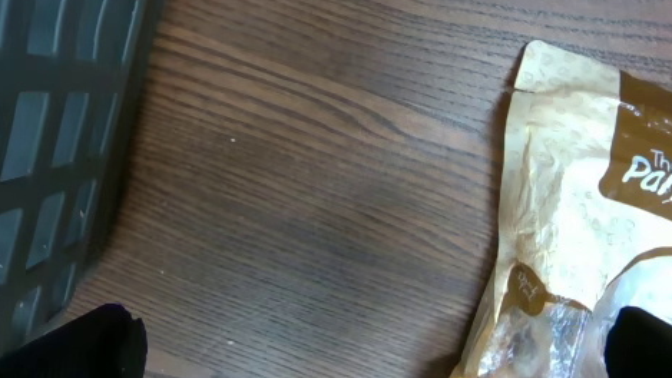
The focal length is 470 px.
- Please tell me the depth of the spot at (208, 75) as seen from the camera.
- 22.6 cm
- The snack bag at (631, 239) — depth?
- 19.4 cm
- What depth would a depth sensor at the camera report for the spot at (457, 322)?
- 23.4 cm
